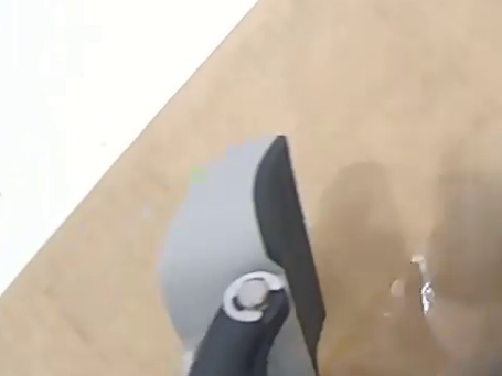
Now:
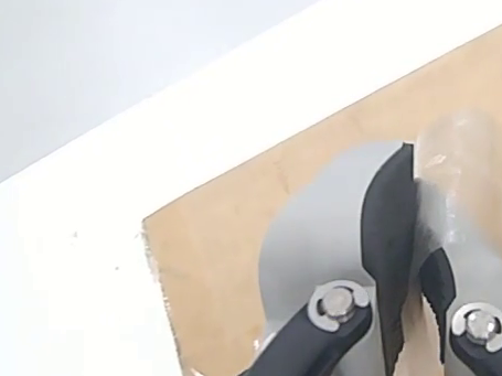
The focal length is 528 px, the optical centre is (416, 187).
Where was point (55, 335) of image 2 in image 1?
out of view
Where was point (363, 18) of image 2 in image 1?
out of view
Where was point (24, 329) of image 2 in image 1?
out of view
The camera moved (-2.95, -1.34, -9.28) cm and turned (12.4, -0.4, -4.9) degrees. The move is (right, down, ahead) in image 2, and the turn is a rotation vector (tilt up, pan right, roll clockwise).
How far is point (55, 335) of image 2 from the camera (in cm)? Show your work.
Same point in image 1: out of view, so can't triangulate
Depth by eye: about 41.1 cm
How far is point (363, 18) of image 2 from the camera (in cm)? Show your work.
Same point in image 1: out of view, so can't triangulate
Depth by eye: about 49.7 cm
